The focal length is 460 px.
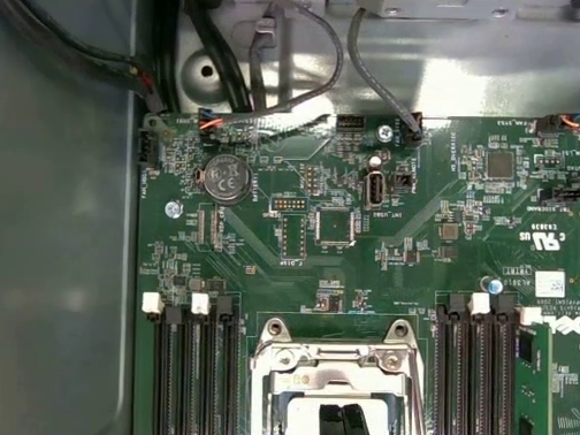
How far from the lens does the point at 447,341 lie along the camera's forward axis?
0.192 m

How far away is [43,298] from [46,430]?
4.2 cm

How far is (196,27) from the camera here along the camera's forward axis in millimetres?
224

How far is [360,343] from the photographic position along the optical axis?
0.196 metres

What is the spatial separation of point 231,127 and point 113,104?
50mm

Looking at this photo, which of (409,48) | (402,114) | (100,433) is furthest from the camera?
(409,48)

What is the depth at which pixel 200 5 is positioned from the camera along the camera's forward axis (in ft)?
0.746

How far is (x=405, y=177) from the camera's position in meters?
0.197

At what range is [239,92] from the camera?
0.725ft

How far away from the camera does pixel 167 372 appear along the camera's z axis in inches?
7.77

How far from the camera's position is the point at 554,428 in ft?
0.627

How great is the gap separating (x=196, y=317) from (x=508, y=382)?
137 millimetres

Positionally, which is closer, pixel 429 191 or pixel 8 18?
pixel 8 18

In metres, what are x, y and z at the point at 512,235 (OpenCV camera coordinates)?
(0.099, 0.008, 0.199)

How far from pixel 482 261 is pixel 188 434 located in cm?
15.1

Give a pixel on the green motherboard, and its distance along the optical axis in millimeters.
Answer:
[403,242], 201 millimeters

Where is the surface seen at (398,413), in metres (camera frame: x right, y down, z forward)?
(0.047, 0.085, 0.192)

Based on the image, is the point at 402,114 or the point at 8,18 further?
the point at 402,114
